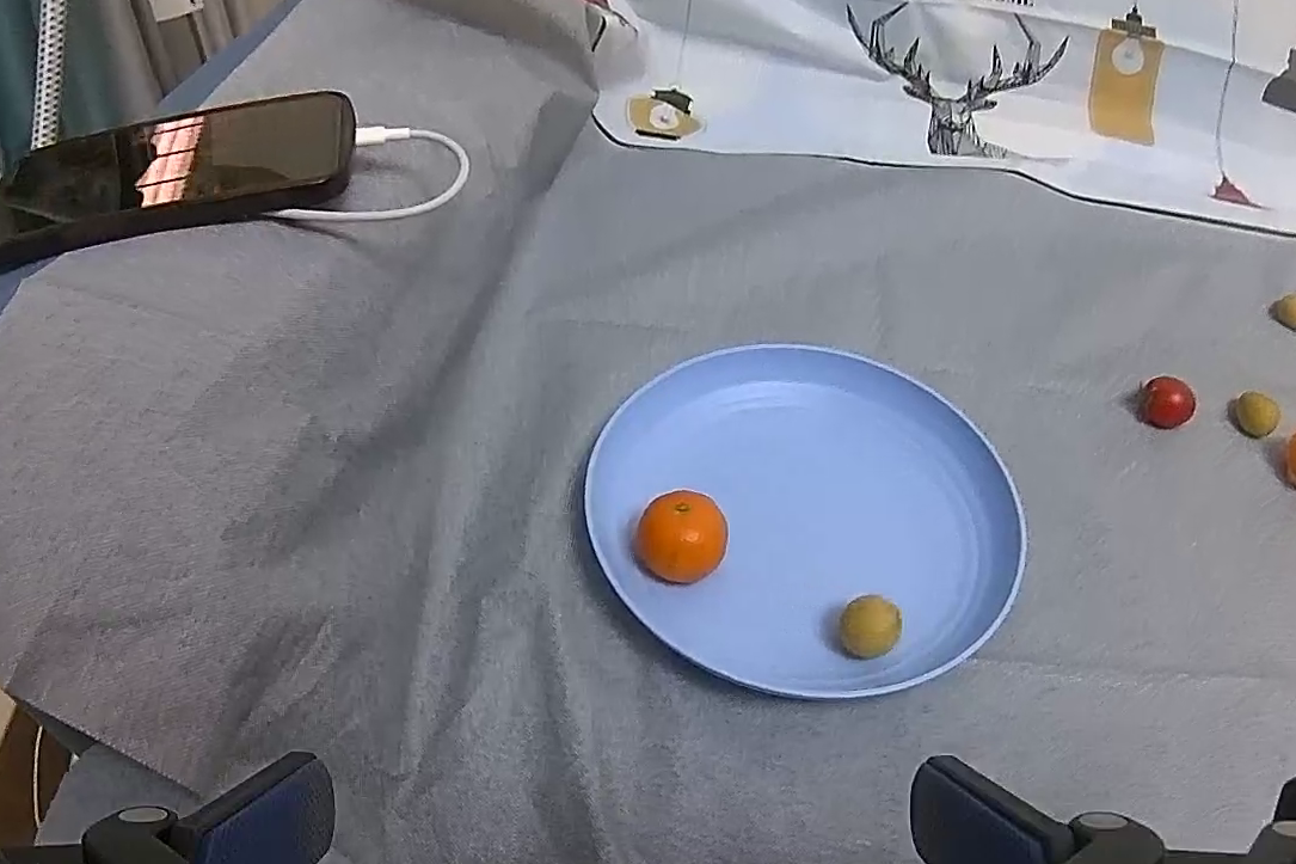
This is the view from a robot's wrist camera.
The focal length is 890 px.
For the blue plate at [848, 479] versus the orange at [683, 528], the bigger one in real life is the blue plate.
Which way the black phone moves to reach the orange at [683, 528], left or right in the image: right.
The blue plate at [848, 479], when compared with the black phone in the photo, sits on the right.
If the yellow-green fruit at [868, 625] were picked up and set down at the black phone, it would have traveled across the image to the left.
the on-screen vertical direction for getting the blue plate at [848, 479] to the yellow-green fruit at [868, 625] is down
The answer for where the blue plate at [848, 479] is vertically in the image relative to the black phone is down.
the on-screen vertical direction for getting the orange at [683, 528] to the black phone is up
